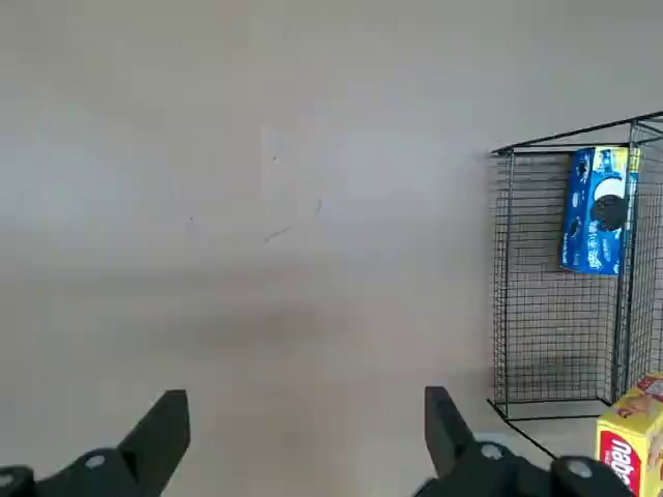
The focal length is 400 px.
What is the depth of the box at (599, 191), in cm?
54.3
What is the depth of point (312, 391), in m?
0.640
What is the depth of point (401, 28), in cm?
57.4
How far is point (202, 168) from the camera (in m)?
0.597
